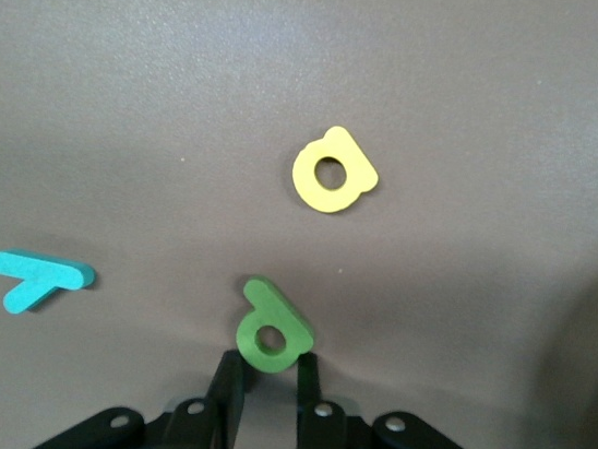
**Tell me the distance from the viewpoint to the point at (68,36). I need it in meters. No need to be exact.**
I'd say 0.15m.

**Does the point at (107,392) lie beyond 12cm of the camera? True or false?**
True

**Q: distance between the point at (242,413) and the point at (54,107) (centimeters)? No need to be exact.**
Around 13cm.

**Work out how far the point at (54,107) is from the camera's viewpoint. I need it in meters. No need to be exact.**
It's 0.15m away.

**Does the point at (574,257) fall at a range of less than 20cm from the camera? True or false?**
True

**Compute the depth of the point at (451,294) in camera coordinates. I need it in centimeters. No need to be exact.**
Its depth is about 15cm.

